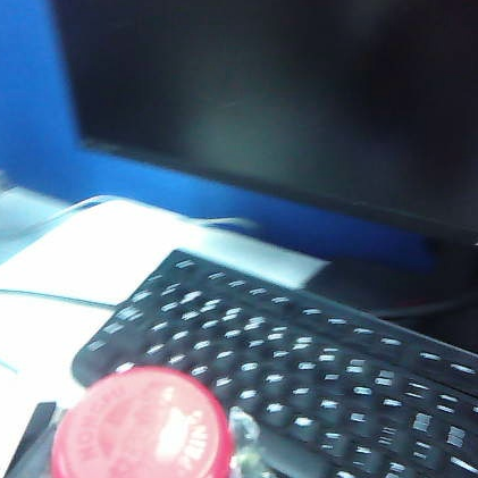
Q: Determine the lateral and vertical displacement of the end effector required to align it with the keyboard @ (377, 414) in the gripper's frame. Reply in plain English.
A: Aligning the claw with the keyboard @ (377, 414) in gripper coordinates takes 4.6in right and 7.1in down.
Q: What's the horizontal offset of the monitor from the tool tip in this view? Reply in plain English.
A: Laterally, the monitor lies away from the gripper tips by 3.8in right.
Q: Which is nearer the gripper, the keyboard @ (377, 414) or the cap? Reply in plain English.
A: In the comparison of the cap and the keyboard, the gripper's nearest is the cap.
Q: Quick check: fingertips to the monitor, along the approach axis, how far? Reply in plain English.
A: The axial distance from the jaws to the monitor is 8.1in.
